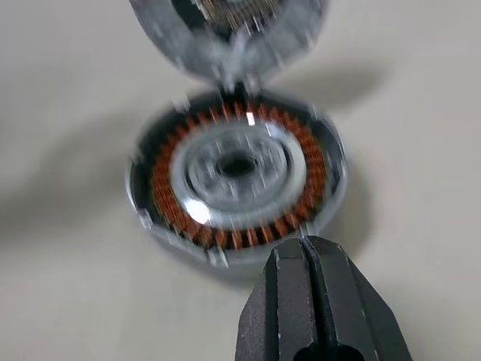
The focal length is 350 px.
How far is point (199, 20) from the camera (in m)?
0.16
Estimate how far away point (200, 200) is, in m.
0.15
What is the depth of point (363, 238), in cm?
16.1
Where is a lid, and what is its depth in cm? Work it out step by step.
Location: (227, 41)
Endpoints: (155, 44), (311, 44)
Size in the image = 311 - 155 = 156 px
Actual size ≈ 7.5 cm
Depth = focal length · actual size / size in the image = 350 · 7.5 / 156 = 16.8 cm
